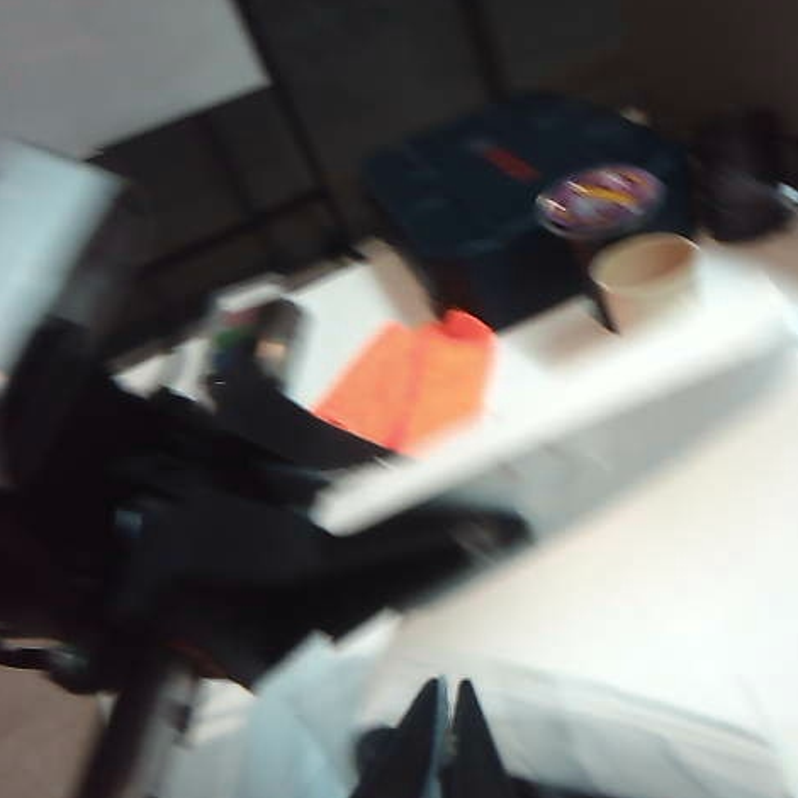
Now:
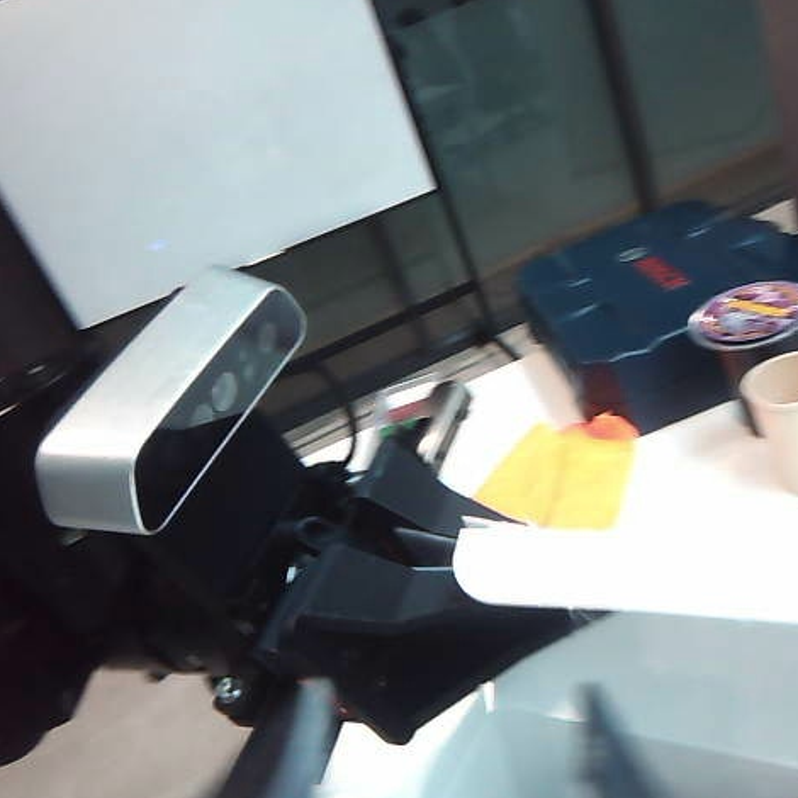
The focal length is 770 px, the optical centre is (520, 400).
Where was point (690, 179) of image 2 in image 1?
[543, 80]
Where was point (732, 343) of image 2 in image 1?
[580, 230]
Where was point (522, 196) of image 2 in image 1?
[368, 94]
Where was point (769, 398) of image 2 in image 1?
[619, 284]
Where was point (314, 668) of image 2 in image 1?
moved
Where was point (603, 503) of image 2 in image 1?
[458, 402]
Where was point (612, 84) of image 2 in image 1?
out of view
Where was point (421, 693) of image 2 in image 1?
moved
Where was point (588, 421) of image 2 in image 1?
[440, 321]
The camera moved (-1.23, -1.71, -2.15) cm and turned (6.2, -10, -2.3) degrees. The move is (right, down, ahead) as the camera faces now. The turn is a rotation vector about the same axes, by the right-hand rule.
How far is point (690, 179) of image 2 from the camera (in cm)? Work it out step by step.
Same point in image 1: (543, 80)
Lens distortion: small
Without the rotation = (543, 80) rotated by (-6.2, 10, 2.3) degrees = (687, 172)
Disparity in y = 172 − 179 = -7 px, too small to triangulate
Estimated depth ≈ 335.8 cm
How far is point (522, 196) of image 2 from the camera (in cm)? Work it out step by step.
Same point in image 1: (368, 94)
Lens distortion: small
Without the rotation = (368, 94) rotated by (-6.2, 10, 2.3) degrees = (517, 188)
Disparity in y = 188 − 196 = -8 px, too small to triangulate
Estimated depth ≈ 319.4 cm
